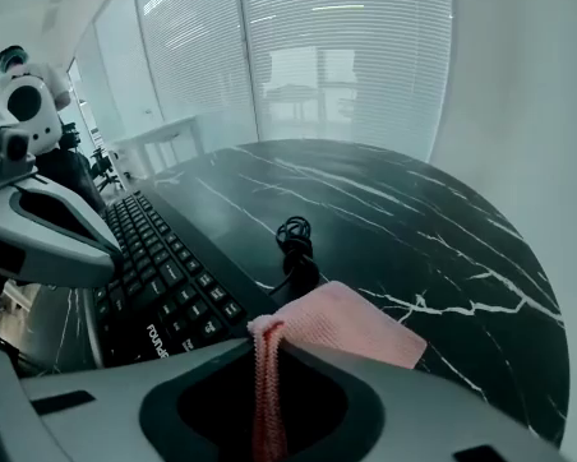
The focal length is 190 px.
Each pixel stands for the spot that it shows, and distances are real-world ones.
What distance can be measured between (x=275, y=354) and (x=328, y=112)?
1194 mm

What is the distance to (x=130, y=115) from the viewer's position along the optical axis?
1698 millimetres

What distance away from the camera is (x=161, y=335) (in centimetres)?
11.3

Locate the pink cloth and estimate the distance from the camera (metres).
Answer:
(344,318), 0.119 metres

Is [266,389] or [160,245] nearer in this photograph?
[266,389]

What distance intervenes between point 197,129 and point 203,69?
1.557ft

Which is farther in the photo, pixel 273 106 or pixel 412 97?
pixel 273 106

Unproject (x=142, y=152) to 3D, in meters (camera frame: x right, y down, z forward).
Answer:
(-0.954, -0.541, 1.034)

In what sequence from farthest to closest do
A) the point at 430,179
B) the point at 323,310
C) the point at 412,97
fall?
the point at 412,97, the point at 430,179, the point at 323,310

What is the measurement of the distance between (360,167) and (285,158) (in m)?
0.16

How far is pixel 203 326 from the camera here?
4.62 inches

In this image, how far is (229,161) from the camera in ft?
1.42

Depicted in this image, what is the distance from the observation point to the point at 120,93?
5.106 ft

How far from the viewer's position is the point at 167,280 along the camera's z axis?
0.483ft

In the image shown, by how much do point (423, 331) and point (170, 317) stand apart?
200mm

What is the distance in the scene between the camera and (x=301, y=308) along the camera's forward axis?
0.411ft

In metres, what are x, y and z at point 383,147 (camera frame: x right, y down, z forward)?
(0.526, -0.462, 0.983)

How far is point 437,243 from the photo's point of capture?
203 millimetres

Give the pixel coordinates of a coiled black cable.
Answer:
(298, 236)
